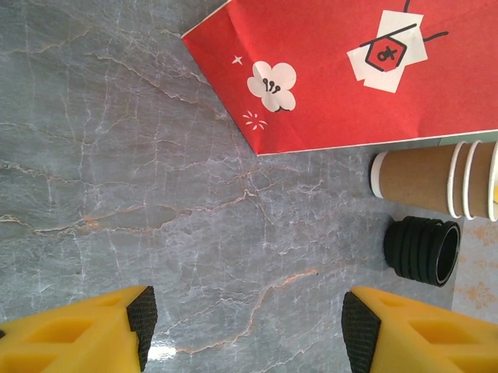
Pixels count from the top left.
Which sits closer to the camera, the table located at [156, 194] or the bag, in this frame?
the bag
I'm curious how wide the lids is. Measure in millimetres.
approx. 107 mm
Find the real distance, not the image one, between the bag located at [350, 70] and the table. Measure in millimetres.
approx. 143 mm
